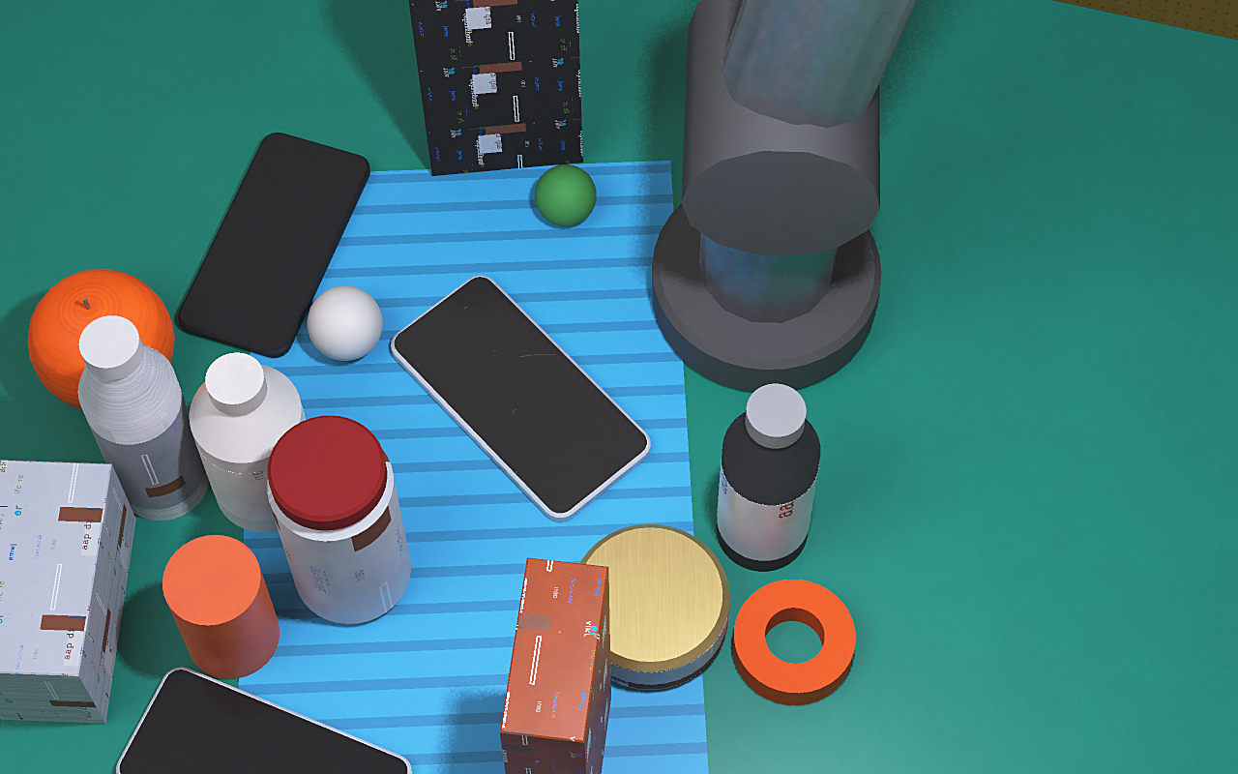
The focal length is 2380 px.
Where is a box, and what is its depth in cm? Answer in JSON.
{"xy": [559, 671], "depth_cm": 109.1}
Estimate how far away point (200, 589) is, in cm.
122.0
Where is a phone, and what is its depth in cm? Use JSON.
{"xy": [520, 398], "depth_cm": 134.8}
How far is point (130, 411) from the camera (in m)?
1.218
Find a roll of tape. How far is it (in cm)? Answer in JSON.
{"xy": [805, 610], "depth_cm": 127.8}
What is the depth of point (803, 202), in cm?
119.7
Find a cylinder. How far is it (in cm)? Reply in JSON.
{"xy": [221, 606], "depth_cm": 121.6}
